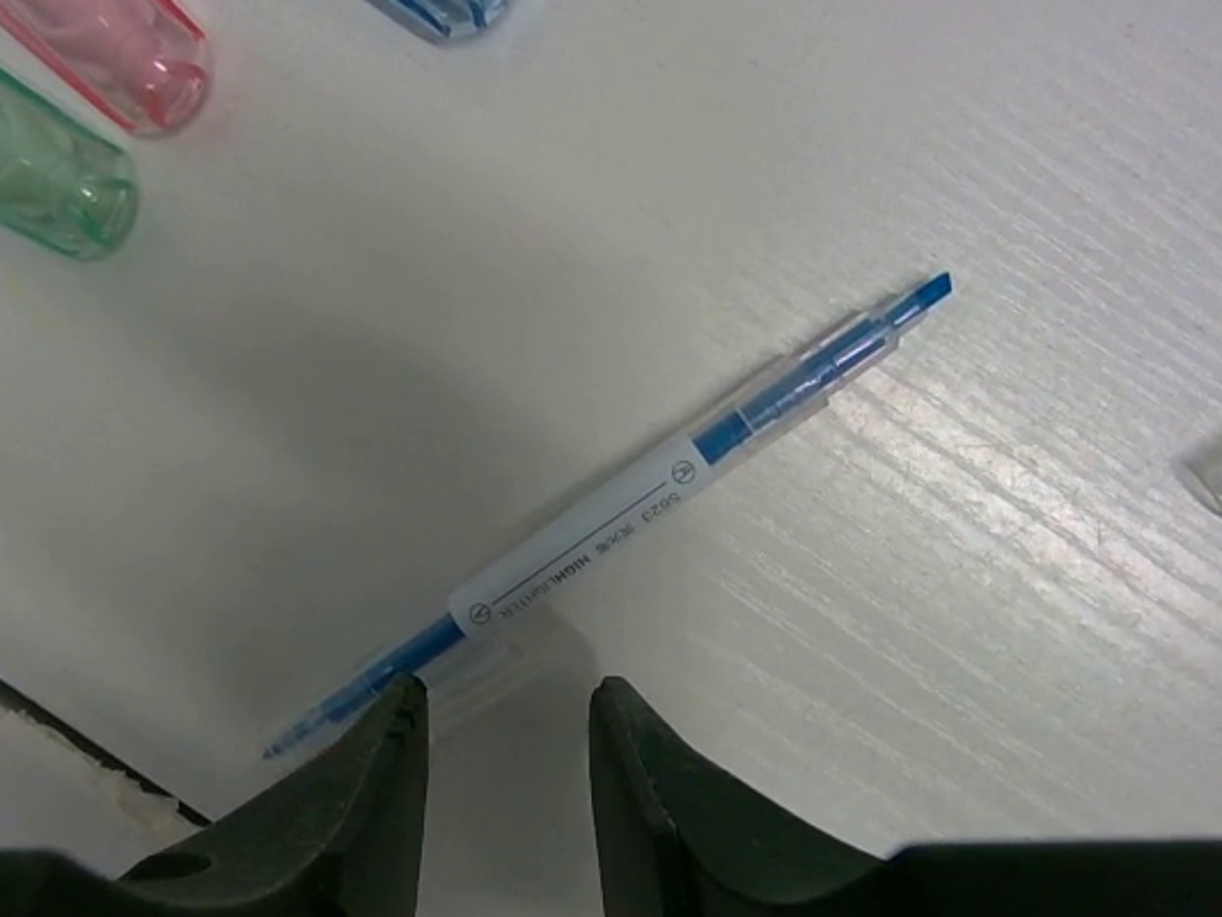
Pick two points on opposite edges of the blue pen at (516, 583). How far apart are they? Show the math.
Physical size: about 13.9 cm
Edges: (272, 757), (948, 277)
Apparent size = sqrt((948 - 272)^2 + (757 - 277)^2) = 829 px
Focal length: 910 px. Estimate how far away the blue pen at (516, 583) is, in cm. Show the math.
Distance from the camera = focal length * physical size / apparent size = 910 * 13.9 / 829 = 15.3 cm
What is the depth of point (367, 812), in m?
0.10
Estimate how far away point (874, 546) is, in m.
0.14
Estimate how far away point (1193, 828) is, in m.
0.15
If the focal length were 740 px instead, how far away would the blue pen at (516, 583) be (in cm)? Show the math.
Distance from the camera = focal length * physical size / apparent size = 740 * 13.9 / 829 = 12.4 cm
